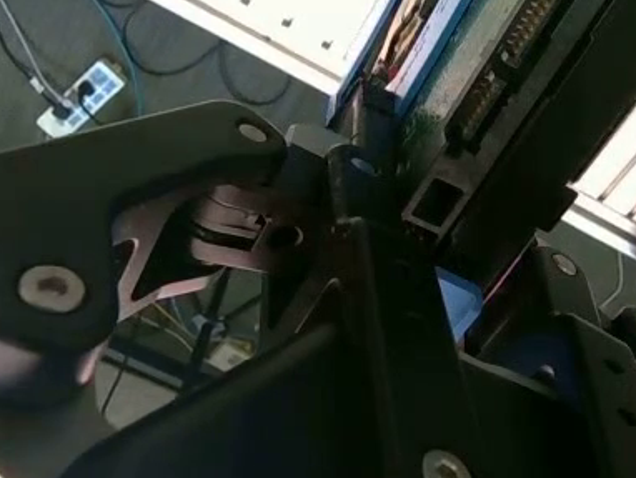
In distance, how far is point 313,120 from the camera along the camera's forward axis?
5.036 ft

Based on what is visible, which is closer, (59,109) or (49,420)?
(49,420)

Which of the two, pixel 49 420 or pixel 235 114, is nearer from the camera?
pixel 49 420

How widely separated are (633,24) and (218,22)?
530mm

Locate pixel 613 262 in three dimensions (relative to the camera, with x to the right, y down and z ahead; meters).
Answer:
(0.791, 0.064, 1.703)

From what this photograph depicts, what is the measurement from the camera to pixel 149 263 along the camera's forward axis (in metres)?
0.108

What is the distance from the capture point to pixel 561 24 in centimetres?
10.1

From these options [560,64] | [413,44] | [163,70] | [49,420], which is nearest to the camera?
[49,420]

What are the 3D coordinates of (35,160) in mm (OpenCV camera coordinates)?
(-37, -10, 89)

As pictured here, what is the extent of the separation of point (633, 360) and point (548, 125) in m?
0.041

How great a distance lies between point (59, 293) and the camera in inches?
2.95

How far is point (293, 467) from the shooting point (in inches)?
2.79

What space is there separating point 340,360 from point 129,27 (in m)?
1.504

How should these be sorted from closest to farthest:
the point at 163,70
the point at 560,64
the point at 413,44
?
the point at 560,64
the point at 413,44
the point at 163,70

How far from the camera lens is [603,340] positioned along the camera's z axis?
103mm

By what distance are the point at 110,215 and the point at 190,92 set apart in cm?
149.5

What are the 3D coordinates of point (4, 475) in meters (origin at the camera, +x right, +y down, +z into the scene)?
(-0.030, 0.023, 0.068)

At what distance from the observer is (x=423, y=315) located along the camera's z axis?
89 millimetres

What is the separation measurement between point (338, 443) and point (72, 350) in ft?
0.098

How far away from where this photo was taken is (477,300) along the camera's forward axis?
124 millimetres

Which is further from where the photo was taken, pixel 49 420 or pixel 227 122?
pixel 227 122

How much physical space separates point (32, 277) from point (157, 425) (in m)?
0.022

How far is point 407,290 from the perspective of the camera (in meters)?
0.092
